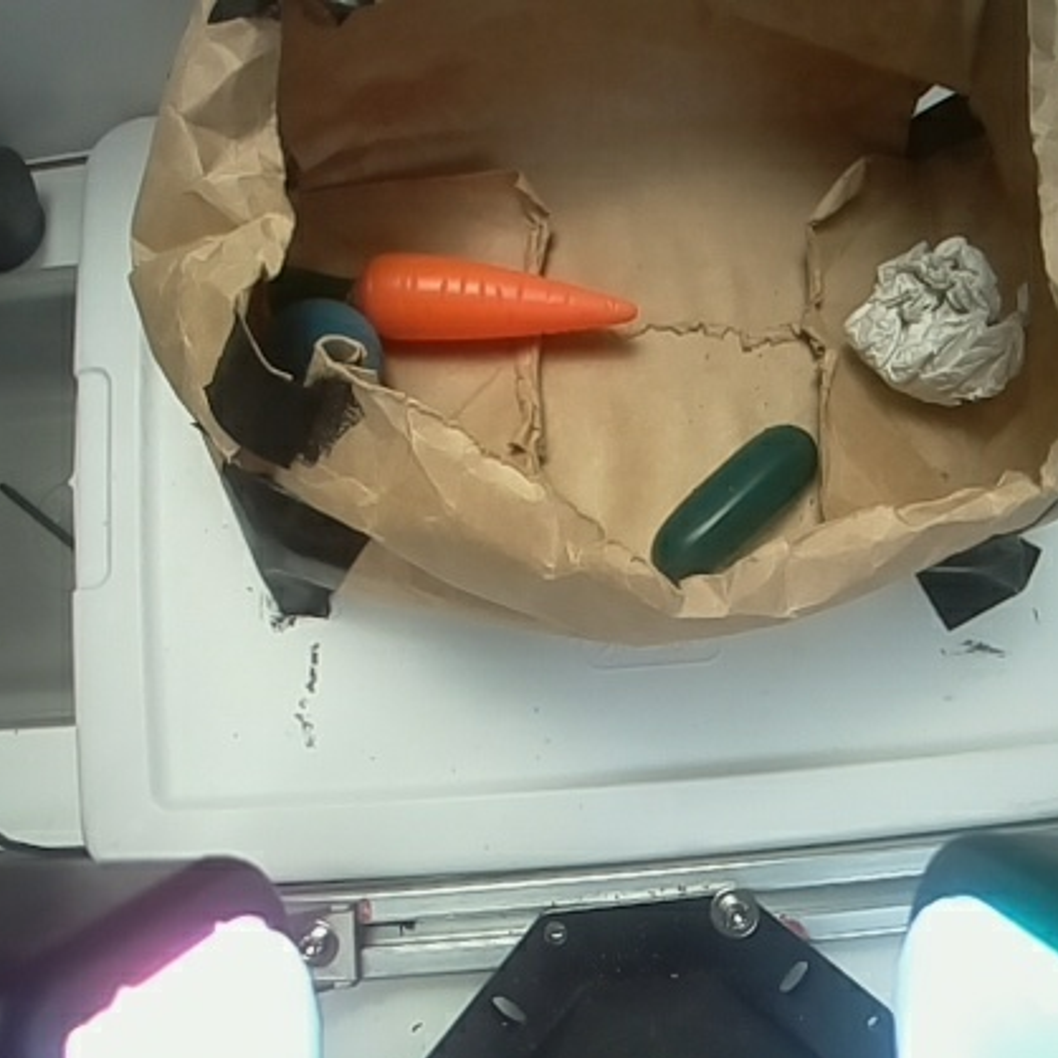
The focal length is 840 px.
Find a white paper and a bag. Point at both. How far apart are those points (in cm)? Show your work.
White paper: pixel (937, 317), depth: about 27.2 cm
Bag: pixel (535, 545), depth: about 17.2 cm
Offset across the image: about 15.5 cm
Depth offset = 27.2 - 17.2 = 10.0 cm
Distance = sqrt(offset across the image^2 + depth offset^2) = sqrt(15.5^2 + 10.0^2) = 18.4 cm
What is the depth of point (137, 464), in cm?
30.9
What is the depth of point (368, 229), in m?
0.313
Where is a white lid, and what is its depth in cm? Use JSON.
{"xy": [634, 720], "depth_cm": 29.5}
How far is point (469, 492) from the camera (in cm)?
17.4
